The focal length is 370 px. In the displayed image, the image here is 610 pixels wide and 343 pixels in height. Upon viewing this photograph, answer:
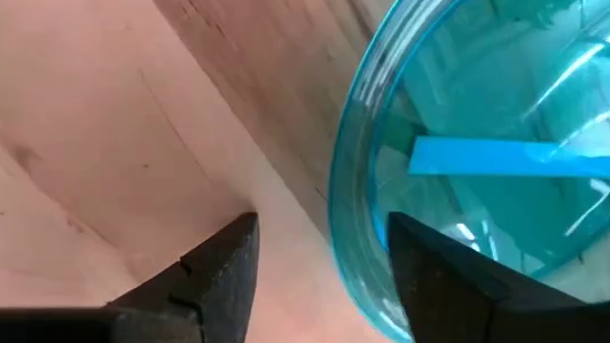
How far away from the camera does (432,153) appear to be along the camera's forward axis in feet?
0.379

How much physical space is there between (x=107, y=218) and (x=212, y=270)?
0.144 ft

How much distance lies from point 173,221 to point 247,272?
2.9 centimetres

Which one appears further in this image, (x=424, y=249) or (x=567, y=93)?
(x=567, y=93)

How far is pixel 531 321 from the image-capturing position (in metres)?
0.053

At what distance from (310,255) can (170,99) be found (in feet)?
0.210

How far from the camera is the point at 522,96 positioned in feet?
0.380

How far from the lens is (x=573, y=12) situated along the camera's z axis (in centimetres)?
10.9

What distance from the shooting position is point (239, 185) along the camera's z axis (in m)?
0.102

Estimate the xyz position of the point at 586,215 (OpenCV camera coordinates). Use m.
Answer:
(0.104, 0.016, 0.142)

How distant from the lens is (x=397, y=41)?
0.099 m

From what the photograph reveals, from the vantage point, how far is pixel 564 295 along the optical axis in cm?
6.3

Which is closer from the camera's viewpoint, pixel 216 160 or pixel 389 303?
pixel 216 160

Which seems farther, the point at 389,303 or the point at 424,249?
the point at 389,303

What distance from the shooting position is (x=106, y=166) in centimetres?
9.0

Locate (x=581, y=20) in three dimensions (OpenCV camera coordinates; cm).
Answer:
(8.1, -4.4, 11.1)

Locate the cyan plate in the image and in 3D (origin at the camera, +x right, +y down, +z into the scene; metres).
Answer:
(455,95), at (0.044, -0.022, 0.110)

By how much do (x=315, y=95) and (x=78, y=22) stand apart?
0.057 metres
